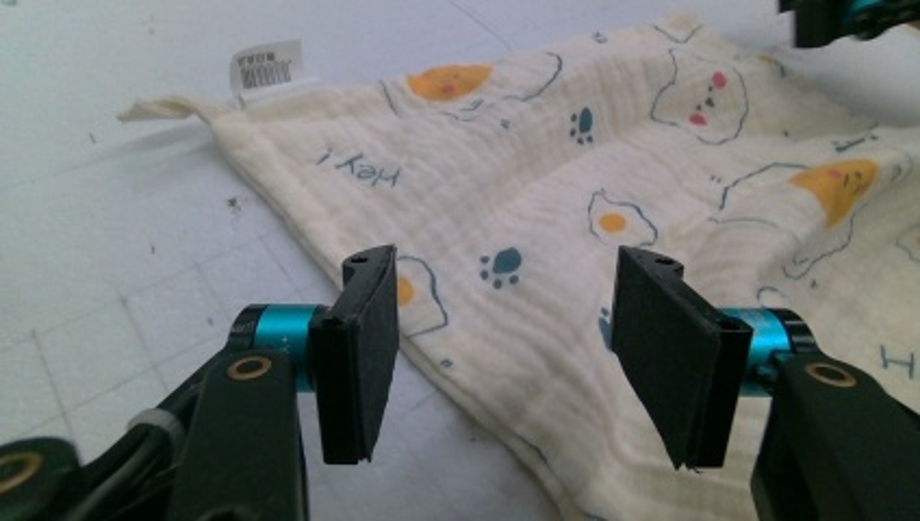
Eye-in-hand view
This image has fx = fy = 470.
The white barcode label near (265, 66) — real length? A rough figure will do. Approx. 31 mm.
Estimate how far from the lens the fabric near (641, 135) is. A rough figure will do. Approx. 217 mm.
